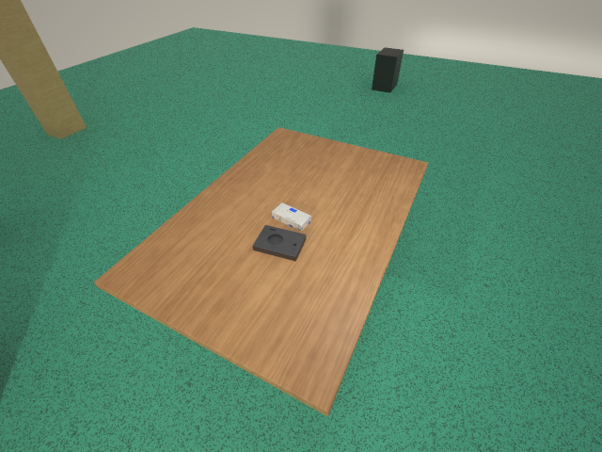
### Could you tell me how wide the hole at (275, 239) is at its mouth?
About 50 millimeters

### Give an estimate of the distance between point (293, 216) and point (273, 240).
About 118 millimeters

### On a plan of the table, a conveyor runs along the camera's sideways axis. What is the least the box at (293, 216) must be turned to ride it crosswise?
About 55 deg

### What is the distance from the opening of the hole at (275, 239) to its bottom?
About 12 millimeters

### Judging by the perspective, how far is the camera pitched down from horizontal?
About 44 deg

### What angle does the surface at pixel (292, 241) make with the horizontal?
About 1 deg

